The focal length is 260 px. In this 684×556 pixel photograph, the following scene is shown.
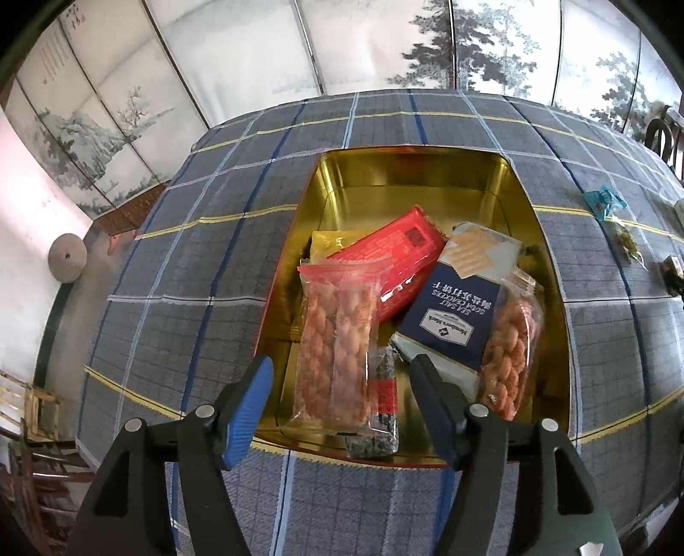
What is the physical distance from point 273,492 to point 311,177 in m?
0.241

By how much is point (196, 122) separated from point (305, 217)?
1076 millimetres

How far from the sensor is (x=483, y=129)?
0.946 ft

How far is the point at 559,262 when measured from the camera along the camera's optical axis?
0.570 ft

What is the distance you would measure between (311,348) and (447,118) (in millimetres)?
388

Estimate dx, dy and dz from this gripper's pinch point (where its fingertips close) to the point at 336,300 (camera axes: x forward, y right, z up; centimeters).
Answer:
(0.6, -0.2, 3.0)

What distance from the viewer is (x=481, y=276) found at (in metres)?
0.150

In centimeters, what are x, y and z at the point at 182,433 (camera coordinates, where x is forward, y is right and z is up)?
(5.9, -4.6, -4.2)

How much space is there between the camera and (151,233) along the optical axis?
0.315m

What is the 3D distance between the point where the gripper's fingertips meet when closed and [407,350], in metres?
0.038

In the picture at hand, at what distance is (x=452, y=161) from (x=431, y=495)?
264 millimetres

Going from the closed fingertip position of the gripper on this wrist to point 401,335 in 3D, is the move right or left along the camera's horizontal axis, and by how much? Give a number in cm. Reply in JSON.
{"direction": "right", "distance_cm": 3.4}

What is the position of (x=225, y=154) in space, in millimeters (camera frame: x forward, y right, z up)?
(377, -199, 234)

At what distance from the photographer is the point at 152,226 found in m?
0.323

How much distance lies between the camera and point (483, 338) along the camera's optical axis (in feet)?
0.421

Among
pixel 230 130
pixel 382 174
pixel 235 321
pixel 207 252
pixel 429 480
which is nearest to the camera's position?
pixel 429 480

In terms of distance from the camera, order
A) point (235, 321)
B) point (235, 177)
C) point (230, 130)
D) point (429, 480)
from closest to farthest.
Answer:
point (429, 480) → point (235, 321) → point (235, 177) → point (230, 130)

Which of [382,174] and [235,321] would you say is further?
[382,174]

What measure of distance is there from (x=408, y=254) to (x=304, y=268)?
0.070 metres

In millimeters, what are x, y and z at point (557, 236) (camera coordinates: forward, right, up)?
(186, 208, 53)

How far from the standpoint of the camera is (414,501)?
0.395 ft

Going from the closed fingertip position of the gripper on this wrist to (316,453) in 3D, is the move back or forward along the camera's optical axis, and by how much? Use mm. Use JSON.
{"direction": "back", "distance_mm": 20}

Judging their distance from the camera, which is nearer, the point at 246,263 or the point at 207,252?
the point at 246,263

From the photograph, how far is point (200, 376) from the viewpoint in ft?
0.620

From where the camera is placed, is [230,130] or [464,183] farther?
[230,130]

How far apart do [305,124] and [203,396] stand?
409mm

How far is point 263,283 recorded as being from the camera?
0.723ft
